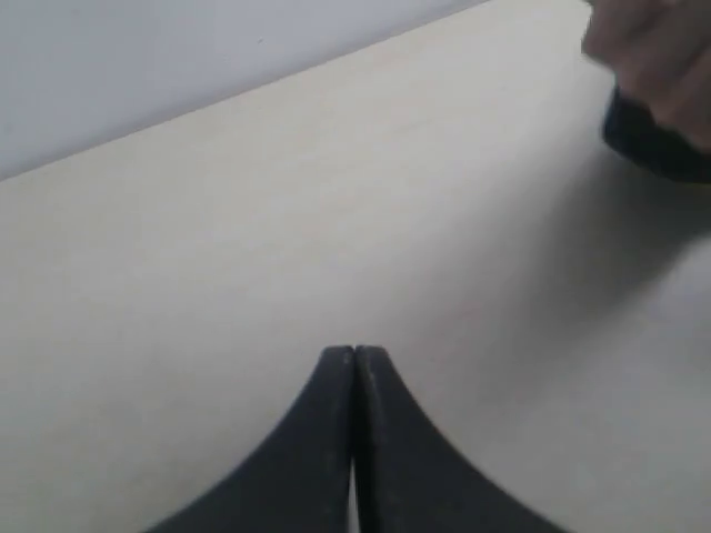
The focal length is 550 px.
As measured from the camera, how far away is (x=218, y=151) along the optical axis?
21.33 inches

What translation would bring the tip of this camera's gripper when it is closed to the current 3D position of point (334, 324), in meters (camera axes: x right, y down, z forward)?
(-0.016, 0.032, 0.302)

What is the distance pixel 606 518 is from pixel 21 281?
0.466 metres

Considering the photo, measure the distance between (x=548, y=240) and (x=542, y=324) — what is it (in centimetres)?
8.1

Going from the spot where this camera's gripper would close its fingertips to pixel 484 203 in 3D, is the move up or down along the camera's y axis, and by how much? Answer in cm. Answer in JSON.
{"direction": "up", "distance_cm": 6.6}

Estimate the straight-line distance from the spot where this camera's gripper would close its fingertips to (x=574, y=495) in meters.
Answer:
0.291

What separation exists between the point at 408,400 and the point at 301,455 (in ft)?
0.080

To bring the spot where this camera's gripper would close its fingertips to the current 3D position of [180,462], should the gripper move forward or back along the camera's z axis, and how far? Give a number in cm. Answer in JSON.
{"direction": "forward", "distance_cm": 24.6}

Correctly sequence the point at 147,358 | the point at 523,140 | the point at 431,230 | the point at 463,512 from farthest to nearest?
the point at 523,140, the point at 431,230, the point at 147,358, the point at 463,512

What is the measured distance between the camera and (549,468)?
35.4 centimetres

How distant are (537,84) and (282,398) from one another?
1.341 feet

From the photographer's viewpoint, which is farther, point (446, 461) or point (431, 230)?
point (431, 230)

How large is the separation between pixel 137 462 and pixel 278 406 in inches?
3.84

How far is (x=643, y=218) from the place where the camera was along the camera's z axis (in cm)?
46.7

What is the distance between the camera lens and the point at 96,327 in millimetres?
429

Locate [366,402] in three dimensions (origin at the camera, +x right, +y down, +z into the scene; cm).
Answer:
(0.2, 2.7, 9.3)

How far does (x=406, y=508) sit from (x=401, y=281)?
0.380 metres

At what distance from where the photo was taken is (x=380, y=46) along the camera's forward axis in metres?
0.629

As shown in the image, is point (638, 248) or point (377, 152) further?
point (377, 152)

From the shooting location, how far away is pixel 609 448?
0.360 metres

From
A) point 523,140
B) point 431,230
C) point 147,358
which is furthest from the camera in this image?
point 523,140

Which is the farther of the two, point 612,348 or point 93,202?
point 93,202

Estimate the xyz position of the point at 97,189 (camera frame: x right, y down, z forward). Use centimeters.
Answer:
(-24.2, -5.0, 52.0)

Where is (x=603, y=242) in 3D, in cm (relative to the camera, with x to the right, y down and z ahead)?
(20.7, 0.1, 45.4)

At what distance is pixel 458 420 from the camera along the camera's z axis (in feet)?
1.228

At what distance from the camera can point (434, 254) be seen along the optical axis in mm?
455

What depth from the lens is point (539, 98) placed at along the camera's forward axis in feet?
1.839
